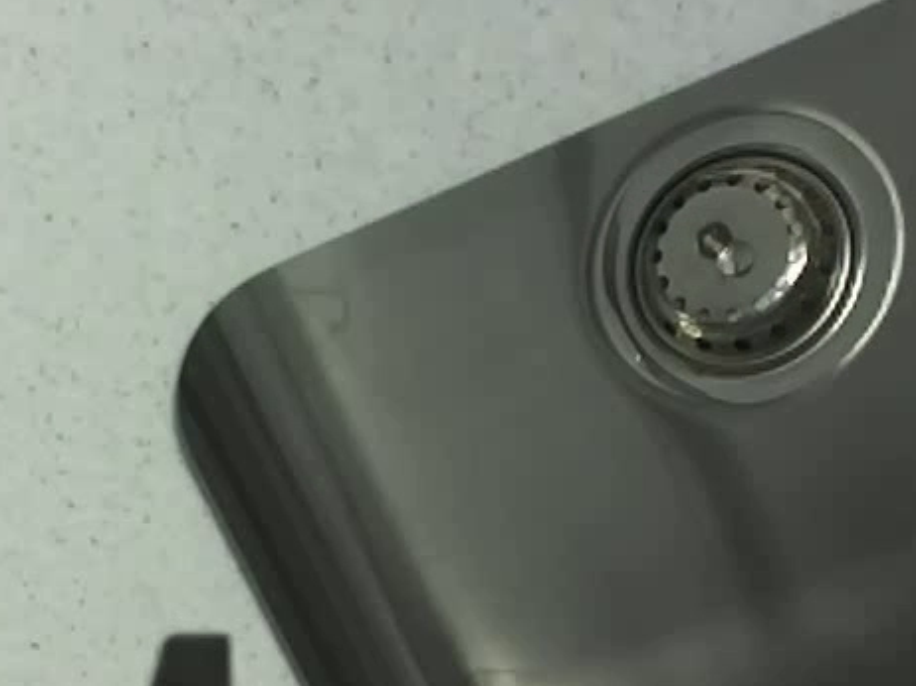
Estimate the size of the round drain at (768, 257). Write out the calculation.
Physical size ≈ 11.4 cm
Edges: (604, 224), (892, 282)
Size in the image = sqrt((892 - 604)^2 + (282 - 224)^2) = 294 px
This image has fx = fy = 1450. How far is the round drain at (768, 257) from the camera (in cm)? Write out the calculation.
Distance from the camera = focal length * physical size / size in the image = 1450 * 11.4 / 294 = 56.2 cm
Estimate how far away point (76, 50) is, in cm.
36.6
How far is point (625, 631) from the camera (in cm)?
60.4
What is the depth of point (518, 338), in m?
0.563
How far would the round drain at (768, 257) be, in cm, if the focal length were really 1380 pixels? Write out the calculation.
Distance from the camera = focal length * physical size / size in the image = 1380 * 11.4 / 294 = 53.5 cm
